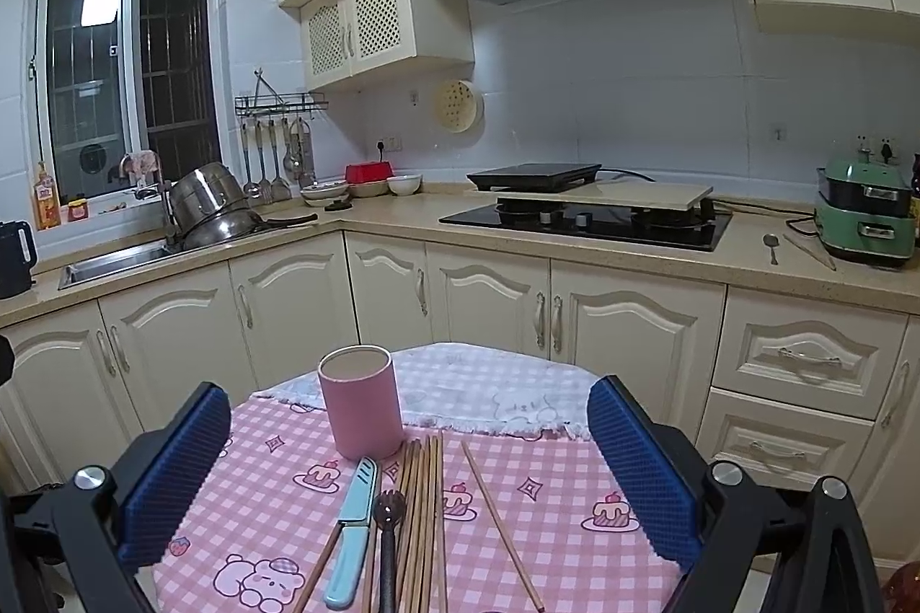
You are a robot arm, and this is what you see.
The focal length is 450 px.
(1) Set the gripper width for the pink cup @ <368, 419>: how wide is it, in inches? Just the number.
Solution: 3.1
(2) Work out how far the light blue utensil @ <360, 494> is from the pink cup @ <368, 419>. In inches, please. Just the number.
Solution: 3.3
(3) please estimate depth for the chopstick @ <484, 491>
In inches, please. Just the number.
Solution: 15.7
